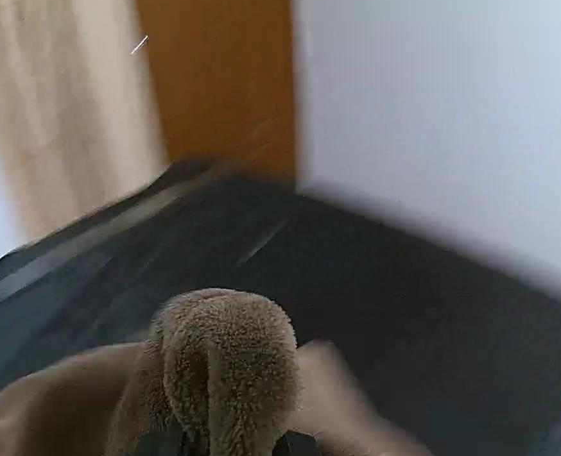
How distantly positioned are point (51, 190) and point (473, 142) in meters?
1.404

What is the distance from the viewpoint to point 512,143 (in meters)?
1.232

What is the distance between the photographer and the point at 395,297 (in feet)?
1.174

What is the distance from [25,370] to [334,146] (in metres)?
1.703

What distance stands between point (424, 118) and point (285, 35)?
0.670m

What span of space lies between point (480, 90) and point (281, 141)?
2.920ft

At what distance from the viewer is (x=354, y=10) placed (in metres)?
1.451

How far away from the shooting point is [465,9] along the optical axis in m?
1.140

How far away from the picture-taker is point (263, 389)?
0.082m

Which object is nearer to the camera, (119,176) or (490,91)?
(119,176)

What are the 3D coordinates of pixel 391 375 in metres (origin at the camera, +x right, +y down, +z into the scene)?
(0.088, 0.110, 0.280)

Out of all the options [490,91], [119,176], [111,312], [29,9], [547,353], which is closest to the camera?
[547,353]

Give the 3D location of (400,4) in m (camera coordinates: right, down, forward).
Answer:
(0.485, -0.876, 1.303)

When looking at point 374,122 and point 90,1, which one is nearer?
point 90,1

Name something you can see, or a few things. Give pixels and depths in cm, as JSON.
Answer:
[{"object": "dark worktop", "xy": [478, 335], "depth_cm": 31.5}]

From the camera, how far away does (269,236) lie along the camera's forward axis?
45.6 cm

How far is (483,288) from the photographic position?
14.59 inches

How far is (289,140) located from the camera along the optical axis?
5.846ft
